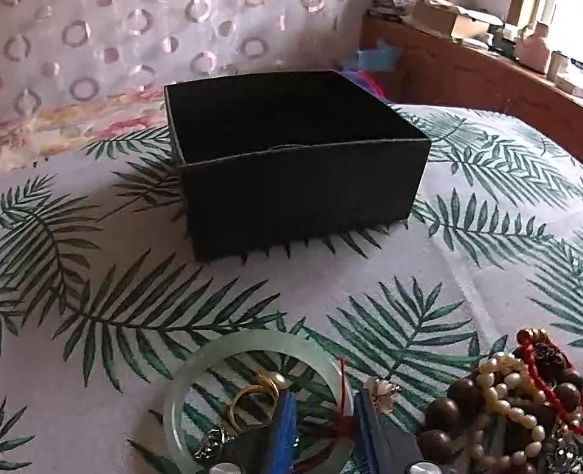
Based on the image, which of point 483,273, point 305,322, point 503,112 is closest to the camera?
point 305,322

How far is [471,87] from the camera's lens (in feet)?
4.679

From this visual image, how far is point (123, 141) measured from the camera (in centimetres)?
29.9

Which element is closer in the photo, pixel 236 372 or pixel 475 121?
pixel 236 372

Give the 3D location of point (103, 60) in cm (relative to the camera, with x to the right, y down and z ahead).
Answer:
(-97.9, -95.9, 162.1)

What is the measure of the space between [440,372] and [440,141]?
0.246 metres

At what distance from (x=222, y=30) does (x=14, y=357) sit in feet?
6.722

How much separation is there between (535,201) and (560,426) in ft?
0.699

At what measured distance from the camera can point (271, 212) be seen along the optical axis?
0.180 meters

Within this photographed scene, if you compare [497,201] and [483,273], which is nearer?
[483,273]

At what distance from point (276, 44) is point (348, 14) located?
1.542 ft

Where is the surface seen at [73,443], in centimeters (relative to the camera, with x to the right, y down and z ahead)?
(-8.8, 7.4, 11.1)

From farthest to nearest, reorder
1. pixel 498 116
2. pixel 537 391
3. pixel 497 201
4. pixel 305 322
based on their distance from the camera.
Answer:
pixel 498 116 → pixel 497 201 → pixel 305 322 → pixel 537 391

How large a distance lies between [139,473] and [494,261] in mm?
213

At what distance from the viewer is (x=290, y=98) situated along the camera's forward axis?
26.8 centimetres

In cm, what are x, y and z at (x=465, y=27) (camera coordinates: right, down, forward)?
(77.2, -104.2, 143.3)

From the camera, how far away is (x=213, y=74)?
1.929 m

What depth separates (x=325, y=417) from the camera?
0.127 metres

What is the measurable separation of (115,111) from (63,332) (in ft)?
3.983

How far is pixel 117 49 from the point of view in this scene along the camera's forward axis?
5.311ft

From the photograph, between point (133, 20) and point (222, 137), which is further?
point (133, 20)

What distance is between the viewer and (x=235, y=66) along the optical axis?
1.946m

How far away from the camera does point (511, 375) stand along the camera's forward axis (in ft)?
0.397
